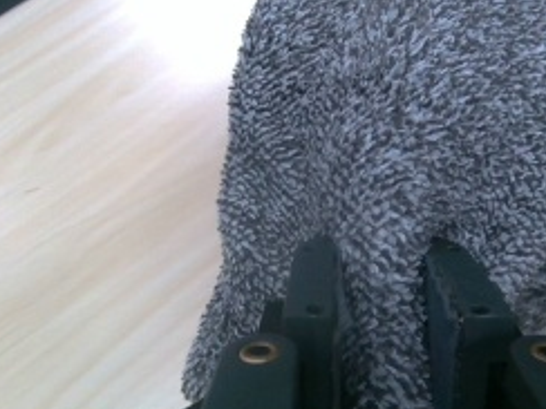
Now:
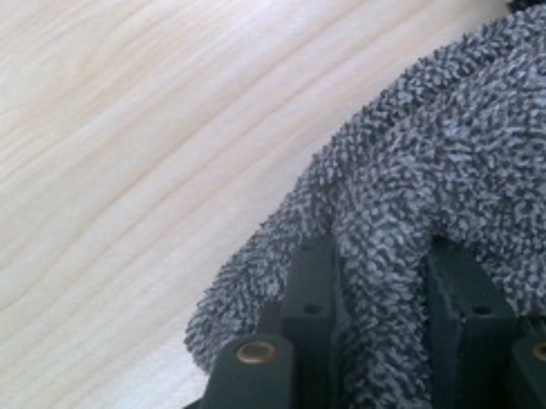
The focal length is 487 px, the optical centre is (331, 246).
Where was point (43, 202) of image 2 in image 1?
[20, 379]
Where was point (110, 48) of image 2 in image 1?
[79, 253]
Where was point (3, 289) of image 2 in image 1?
out of view
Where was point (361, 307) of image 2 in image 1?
moved
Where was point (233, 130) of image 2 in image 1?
[167, 322]
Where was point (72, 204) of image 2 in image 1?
[42, 381]
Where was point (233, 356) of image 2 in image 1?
on the gripper
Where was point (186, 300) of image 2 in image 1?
out of view
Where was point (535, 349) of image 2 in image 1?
on the gripper
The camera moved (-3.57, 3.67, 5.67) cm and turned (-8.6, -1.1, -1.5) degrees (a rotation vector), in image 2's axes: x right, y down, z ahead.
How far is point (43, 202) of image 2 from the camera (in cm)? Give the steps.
In image 1: (20, 379)
Lens distortion: small
Corrected for the turn = (20, 379) rotated by (8.6, 1.1, 1.5) degrees = (39, 294)
Parallax in y = 294 − 202 = 92 px
Pixels from centre = 294 − 246 = 48 px
Depth = (focal length × move down − pixels from centre × move ahead) / parallax = (487 × 3.67 − 48 × 5.67) / 92 = (1787.29 − 272.16) / 92 = 1515.13 / 92 = 16.5 cm
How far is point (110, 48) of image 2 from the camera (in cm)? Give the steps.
In image 1: (79, 253)
Lens distortion: small
Corrected for the turn = (79, 253) rotated by (8.6, 1.1, 1.5) degrees = (89, 173)
Parallax in y = 173 − 48 = 125 px
Pixels from centre = 173 − 246 = -73 px
Depth = (focal length × move down − pixels from centre × move ahead) / parallax = (487 × 3.67 − (-73) × 5.67) / 125 = (1787.29 − (-413.91)) / 125 = 2201.2 / 125 = 17.6 cm
